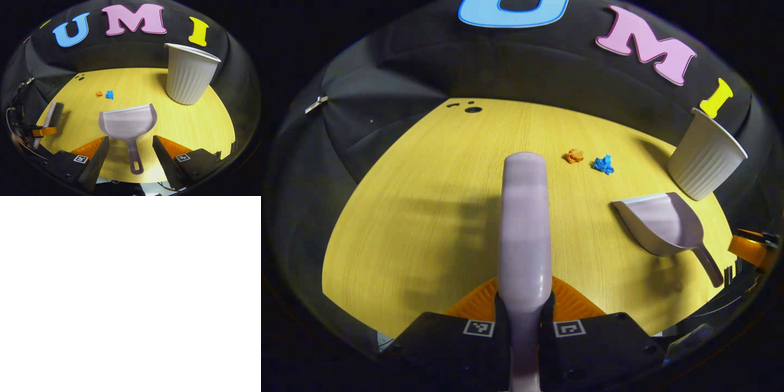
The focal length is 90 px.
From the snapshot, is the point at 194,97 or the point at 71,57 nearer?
the point at 194,97

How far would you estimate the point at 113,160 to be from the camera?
186mm

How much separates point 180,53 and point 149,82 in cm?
27.1

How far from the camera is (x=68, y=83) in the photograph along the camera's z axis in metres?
0.58

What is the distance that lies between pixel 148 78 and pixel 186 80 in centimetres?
27.5

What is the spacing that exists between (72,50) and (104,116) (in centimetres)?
66.1

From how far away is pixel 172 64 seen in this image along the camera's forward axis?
0.872ft

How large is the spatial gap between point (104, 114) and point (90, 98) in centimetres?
15.8

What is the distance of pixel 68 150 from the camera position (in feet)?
0.65

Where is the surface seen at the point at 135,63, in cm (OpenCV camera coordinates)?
(4.0, -29.3, 59.9)

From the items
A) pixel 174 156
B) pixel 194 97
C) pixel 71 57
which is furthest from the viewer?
pixel 71 57

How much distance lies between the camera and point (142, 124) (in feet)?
0.89

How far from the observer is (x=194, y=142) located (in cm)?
18.9

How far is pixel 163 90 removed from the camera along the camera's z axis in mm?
404

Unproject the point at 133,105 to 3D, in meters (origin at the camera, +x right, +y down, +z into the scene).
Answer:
(0.015, 0.034, 0.346)

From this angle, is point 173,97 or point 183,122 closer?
point 183,122

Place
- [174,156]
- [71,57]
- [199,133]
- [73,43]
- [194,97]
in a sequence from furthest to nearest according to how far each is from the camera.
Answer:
[71,57] > [73,43] > [194,97] > [199,133] > [174,156]

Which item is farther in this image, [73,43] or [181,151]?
[73,43]

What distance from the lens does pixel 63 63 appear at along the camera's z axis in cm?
57.3

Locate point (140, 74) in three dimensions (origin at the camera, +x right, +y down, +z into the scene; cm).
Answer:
(6.9, -17.5, 54.7)

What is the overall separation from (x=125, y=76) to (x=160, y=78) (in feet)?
0.72

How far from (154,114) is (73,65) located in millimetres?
800

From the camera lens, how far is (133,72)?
0.58 meters
